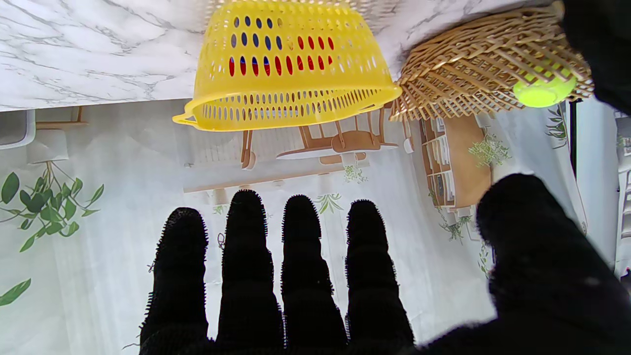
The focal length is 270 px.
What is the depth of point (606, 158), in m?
1.303
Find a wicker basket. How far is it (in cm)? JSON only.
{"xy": [463, 70], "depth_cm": 25.0}
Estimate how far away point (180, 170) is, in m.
0.615
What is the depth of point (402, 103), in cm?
30.5
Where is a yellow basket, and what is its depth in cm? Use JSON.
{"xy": [292, 68], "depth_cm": 16.4}
